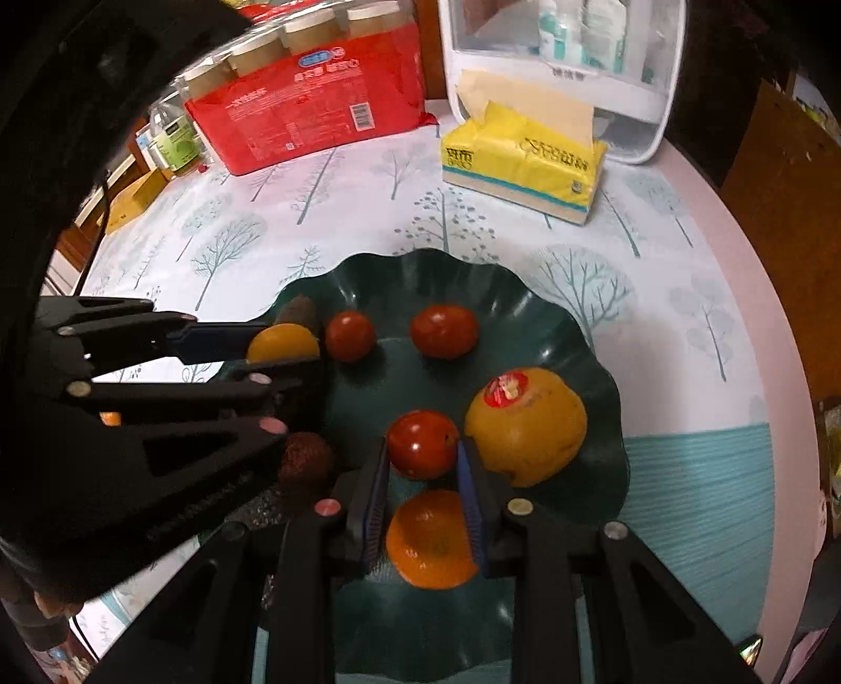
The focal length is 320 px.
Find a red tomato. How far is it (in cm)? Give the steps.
Position in the image: (422, 443)
Opposite edges: (387, 444), (457, 444)
Size in the image = 457 − 387 = 70 px
Actual size ≈ 2.5 cm
Distance = focal length × actual size ÷ size in the image = 320 × 2.5 ÷ 70 = 11.4 cm
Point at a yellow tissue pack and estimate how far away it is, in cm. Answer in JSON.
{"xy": [520, 168], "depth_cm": 20.9}
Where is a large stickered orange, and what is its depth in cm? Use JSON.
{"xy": [524, 423], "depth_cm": 11.4}
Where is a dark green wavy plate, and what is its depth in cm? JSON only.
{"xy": [605, 420], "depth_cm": 13.7}
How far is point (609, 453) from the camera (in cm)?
12.9
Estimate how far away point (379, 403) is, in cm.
17.3
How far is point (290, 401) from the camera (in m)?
0.11
